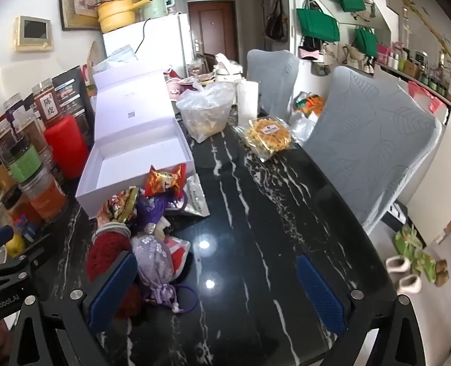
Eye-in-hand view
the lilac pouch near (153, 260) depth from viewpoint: 181 millimeters
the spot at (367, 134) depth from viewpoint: 448 millimeters
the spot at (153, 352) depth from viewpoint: 143 millimeters
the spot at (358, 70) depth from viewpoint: 1518 millimeters
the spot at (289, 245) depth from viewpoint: 250 millimeters
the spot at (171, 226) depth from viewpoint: 281 millimeters
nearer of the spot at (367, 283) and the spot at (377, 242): the spot at (367, 283)
